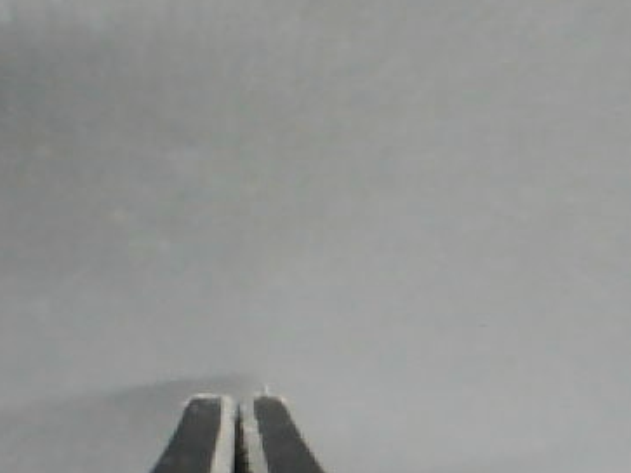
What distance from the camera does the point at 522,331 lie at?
6.24 inches

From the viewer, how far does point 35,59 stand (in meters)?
0.099

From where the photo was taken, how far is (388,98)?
118 mm

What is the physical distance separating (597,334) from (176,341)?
0.271 ft

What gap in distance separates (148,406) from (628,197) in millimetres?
87

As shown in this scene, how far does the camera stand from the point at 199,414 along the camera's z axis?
0.106 m

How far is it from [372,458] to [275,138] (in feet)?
0.265

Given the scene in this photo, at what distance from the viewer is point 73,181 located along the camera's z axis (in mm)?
109

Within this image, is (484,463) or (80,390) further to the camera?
(484,463)

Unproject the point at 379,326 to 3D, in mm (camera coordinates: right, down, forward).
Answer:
(11, 15, 145)

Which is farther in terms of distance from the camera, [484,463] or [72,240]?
[484,463]

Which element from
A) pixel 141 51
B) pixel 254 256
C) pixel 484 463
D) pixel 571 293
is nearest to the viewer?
pixel 141 51

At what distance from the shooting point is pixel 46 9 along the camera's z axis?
9.6 cm

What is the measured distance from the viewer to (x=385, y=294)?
5.55 inches

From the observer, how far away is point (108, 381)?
133 mm

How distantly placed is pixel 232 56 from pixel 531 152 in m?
0.051

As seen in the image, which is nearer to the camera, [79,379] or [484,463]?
[79,379]

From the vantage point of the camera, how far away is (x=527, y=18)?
0.386ft

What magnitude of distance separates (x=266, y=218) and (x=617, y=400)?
0.100 meters

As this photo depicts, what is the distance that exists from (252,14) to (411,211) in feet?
0.136

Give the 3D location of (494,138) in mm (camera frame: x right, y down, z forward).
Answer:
(26, -14, 129)

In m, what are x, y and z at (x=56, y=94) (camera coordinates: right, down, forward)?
(-0.031, -0.017, 0.102)

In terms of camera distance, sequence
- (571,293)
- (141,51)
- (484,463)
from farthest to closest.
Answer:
(484,463), (571,293), (141,51)
